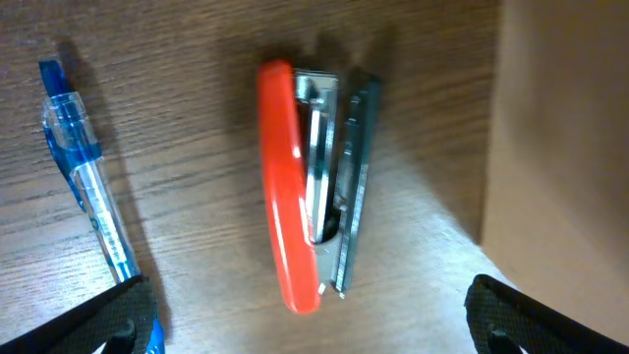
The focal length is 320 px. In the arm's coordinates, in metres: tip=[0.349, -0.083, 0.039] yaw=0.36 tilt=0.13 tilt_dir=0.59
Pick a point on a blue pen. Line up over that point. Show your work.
Blue pen: pixel (71, 138)
Spot straight below the gripper: (303, 232)
Gap right in the picture ~ -0.078 m
Gap up in the picture ~ 0.037 m
Picture right, in the arm's axes = (cos(yaw), sin(yaw)) = (cos(0.36), sin(0.36)) = (0.936, 0.352)
Picture up, in the arm's axes = (-sin(yaw), cos(yaw)) = (-0.352, 0.936)
Move = gap right * picture right + gap up * picture up = -0.078 * (0.936, 0.352) + 0.037 * (-0.352, 0.936) = (-0.086, 0.007) m
New position = tip + move = (0.349, -0.083) + (-0.086, 0.007) = (0.263, -0.076) m
Length of the move = sqrt((-0.086)**2 + 0.007**2) = 0.086 m
Lined up before the move (within 0.02 m)? 0.086 >= 0.02, so no
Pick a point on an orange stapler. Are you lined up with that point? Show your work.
Orange stapler: pixel (315, 162)
Spot straight below the gripper: (303, 232)
Gap right in the picture ~ 0.006 m
Gap up in the picture ~ 0.027 m
Picture right, in the arm's axes = (cos(yaw), sin(yaw)) = (cos(0.36), sin(0.36)) = (0.936, 0.352)
Picture up, in the arm's axes = (-sin(yaw), cos(yaw)) = (-0.352, 0.936)
Move = gap right * picture right + gap up * picture up = 0.006 * (0.936, 0.352) + 0.027 * (-0.352, 0.936) = (-0.004, 0.027) m
New position = tip + move = (0.349, -0.083) + (-0.004, 0.027) = (0.345, -0.056) m
Length of the move = sqrt((-0.004)**2 + 0.027**2) = 0.027 m
Lined up (within 0.02 m)? 0.027 >= 0.02, so no
